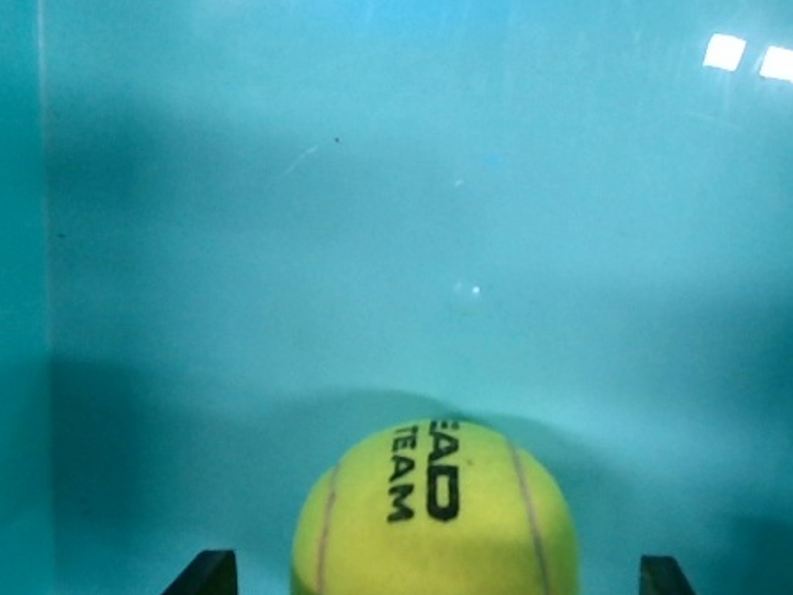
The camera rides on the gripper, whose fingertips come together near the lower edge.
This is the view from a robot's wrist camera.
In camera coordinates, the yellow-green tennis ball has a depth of 5.2 inches.
